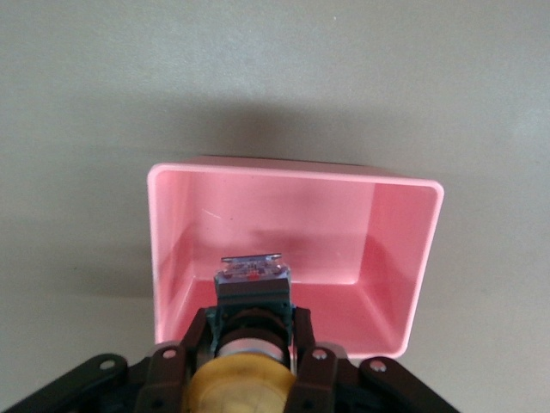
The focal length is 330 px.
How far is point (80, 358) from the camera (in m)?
0.262
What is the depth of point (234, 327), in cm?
13.7
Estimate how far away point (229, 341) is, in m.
0.128
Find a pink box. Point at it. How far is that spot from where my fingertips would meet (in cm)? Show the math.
Where the fingertips would meet: at (255, 329), depth ≈ 16.4 cm
Pink box: at (352, 228), depth ≈ 24.7 cm
Forward = object depth - fingertip depth = 24.7 - 16.4 = 8.3 cm
Right of the fingertips ≈ 6.7 cm
Down from the fingertips ≈ -4.4 cm
Distance = √(forward² + right² + down²) = √(8.3² + 6.7² + (-4.4)²) = 11.5 cm
